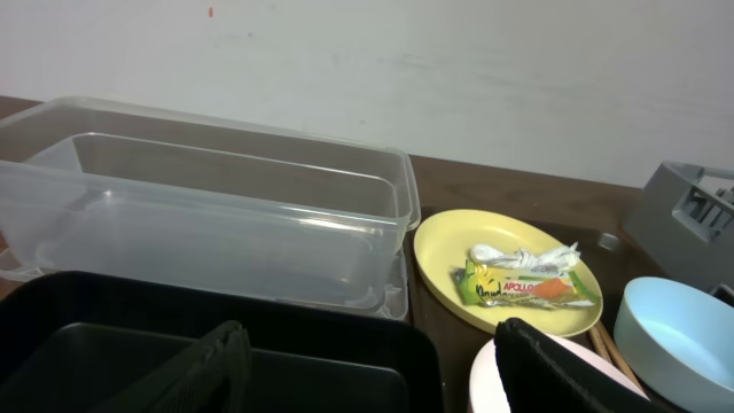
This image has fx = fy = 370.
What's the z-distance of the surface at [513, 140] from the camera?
60.6 centimetres
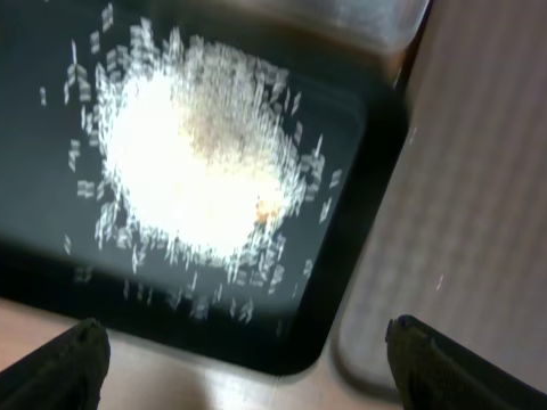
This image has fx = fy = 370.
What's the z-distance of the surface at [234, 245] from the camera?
24.3 centimetres
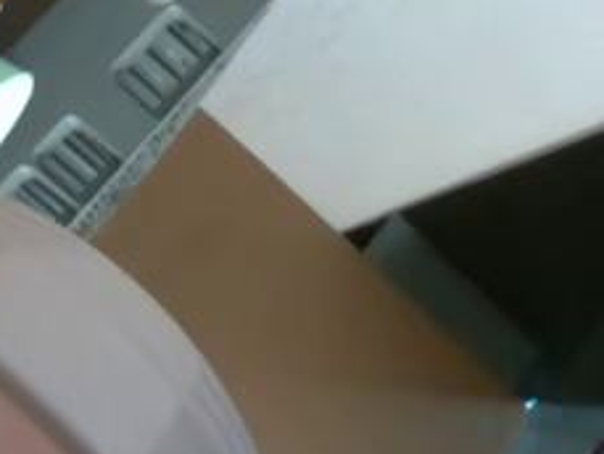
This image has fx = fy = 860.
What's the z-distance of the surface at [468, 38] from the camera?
74.0 centimetres
